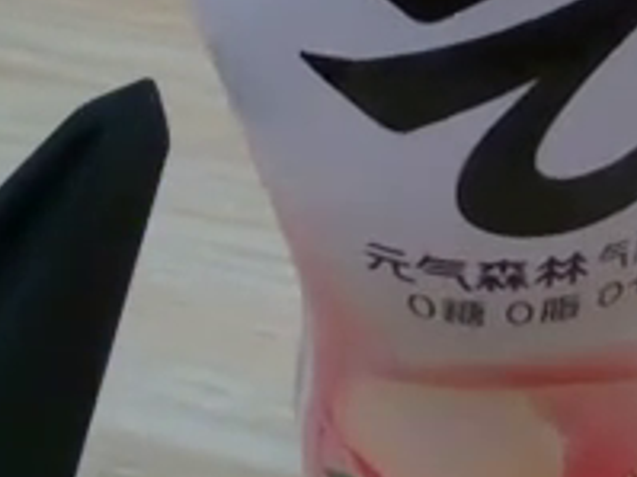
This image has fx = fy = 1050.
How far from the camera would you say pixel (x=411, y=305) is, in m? Depth: 0.11m.
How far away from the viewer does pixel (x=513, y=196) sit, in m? Close to 0.09m.
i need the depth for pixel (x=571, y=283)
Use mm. Pixel (x=571, y=283) sits about 103mm away.
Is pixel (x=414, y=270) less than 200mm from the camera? Yes
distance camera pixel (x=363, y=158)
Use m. About 0.09m from the camera.
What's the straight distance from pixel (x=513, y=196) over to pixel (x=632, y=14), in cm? 2cm or so.
